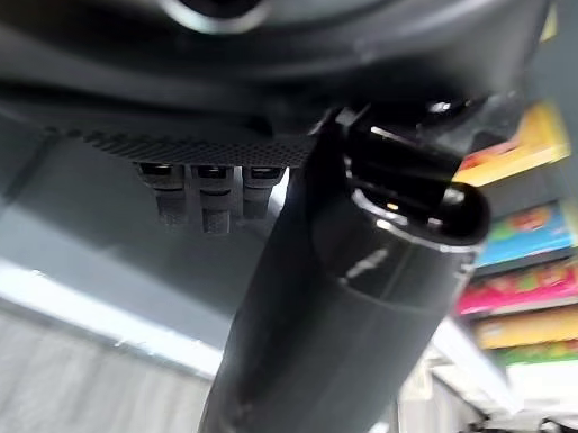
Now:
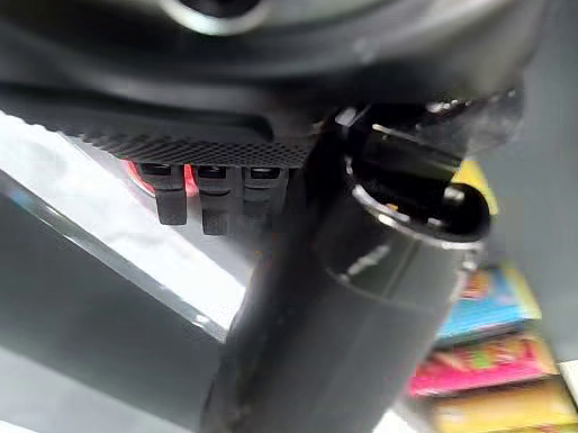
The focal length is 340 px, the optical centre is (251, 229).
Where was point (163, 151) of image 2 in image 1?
on the gripper
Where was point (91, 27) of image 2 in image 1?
on the gripper
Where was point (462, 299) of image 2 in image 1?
[520, 230]
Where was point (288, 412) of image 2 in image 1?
on the gripper
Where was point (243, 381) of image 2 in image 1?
on the gripper
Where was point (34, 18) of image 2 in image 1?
on the gripper
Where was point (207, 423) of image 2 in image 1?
on the gripper
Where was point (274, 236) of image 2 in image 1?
on the gripper
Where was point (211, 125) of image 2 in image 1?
on the gripper
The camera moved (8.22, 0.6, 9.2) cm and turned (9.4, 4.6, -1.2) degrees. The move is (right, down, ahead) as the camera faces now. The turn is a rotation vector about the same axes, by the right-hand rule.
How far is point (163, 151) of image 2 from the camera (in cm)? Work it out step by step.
Same point in image 1: it moves with the camera, so can't triangulate
Depth by eye ≈ 7.4 cm
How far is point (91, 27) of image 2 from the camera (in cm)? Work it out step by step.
Same point in image 1: it moves with the camera, so can't triangulate
Depth by eye ≈ 4.2 cm
